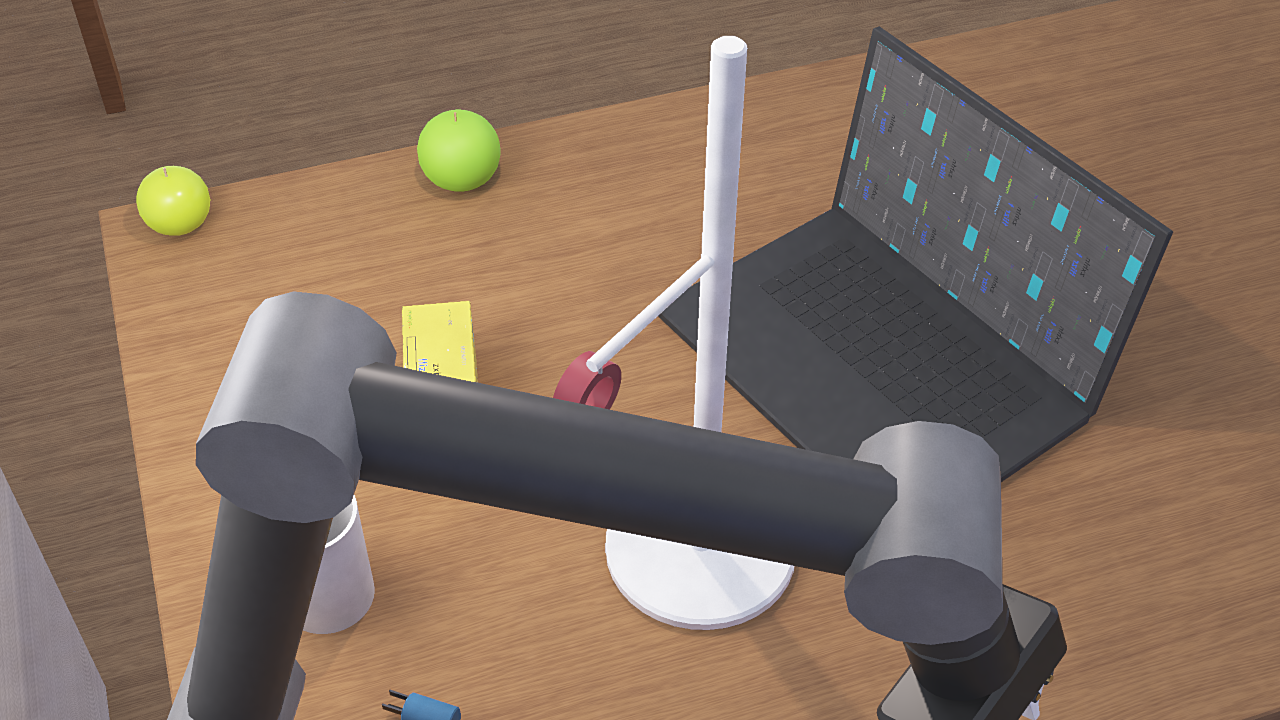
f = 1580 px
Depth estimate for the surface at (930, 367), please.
145 cm.

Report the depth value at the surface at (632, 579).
129 cm.

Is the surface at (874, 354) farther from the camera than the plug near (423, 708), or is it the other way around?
The surface at (874, 354).

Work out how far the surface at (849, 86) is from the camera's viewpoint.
174 cm.

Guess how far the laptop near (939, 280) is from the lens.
150 cm.

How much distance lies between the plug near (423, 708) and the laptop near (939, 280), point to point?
64 cm.

